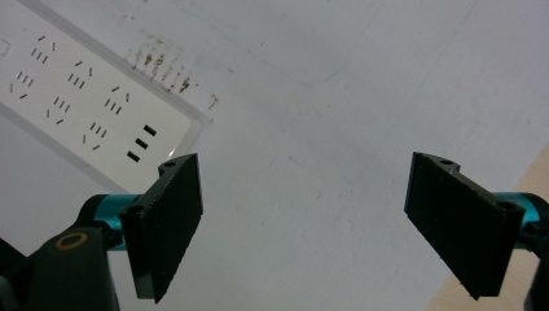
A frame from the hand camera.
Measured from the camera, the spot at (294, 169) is 10.6 inches away.
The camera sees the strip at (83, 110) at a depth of 9.9 inches.
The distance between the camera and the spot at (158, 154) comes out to 9.7 inches.
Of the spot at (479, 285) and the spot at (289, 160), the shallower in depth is the spot at (479, 285).
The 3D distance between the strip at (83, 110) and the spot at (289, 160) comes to 7.6 inches.
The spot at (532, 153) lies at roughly 10.0 inches from the camera.
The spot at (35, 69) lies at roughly 9.9 inches from the camera.
